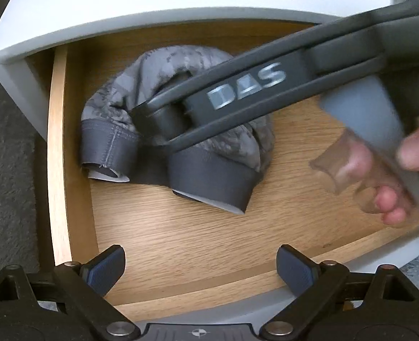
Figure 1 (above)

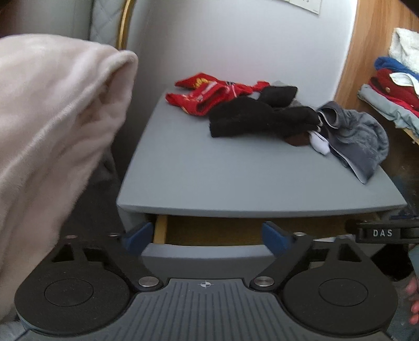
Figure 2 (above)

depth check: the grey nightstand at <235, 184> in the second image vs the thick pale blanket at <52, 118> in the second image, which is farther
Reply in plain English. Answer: I'd go with the grey nightstand.
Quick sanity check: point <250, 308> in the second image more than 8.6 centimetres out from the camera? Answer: No.
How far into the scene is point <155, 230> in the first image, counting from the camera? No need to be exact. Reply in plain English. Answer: It's roughly 21 centimetres from the lens.
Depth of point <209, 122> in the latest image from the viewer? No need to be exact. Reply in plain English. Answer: The depth is 29 centimetres.
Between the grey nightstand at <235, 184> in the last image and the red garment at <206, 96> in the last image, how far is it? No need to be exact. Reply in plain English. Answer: Estimated: 16 centimetres.
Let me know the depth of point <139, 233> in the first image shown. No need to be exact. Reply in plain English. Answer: Roughly 21 centimetres from the viewpoint.
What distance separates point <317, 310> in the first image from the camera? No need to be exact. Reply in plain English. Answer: Looks like 7 centimetres.
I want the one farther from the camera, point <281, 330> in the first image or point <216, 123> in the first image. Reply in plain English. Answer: Point <216, 123> in the first image sits farther back.
